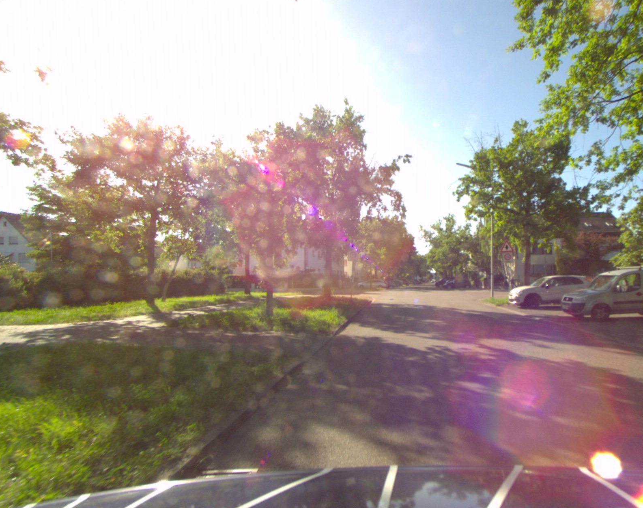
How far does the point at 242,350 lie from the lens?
8764 millimetres

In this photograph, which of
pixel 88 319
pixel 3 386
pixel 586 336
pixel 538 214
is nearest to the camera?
pixel 3 386

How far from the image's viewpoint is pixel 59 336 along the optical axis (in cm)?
1094

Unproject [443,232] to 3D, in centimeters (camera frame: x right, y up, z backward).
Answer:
(1832, 321, -5255)

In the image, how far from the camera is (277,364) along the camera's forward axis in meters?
7.20

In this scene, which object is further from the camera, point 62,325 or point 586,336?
point 62,325

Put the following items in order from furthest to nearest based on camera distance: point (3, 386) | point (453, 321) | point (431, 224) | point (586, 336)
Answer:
1. point (431, 224)
2. point (453, 321)
3. point (586, 336)
4. point (3, 386)

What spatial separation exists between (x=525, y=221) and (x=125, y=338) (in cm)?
1882

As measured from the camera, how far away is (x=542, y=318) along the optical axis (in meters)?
13.1

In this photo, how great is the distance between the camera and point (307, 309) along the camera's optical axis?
16.7 meters

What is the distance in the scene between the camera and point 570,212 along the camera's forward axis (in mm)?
16804

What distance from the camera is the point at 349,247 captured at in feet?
77.2

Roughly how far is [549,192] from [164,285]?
90.3 ft

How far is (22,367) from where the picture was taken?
6.88m

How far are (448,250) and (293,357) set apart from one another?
45.1 metres

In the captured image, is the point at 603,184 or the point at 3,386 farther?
the point at 603,184

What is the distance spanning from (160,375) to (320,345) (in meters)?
3.95

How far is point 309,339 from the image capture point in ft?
33.2

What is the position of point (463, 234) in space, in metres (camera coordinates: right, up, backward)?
(18.89, 2.65, -46.17)

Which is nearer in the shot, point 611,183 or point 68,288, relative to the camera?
point 611,183

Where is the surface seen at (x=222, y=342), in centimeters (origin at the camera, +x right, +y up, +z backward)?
(-233, -222, -976)

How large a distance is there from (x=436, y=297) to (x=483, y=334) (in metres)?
18.0

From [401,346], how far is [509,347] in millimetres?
2576
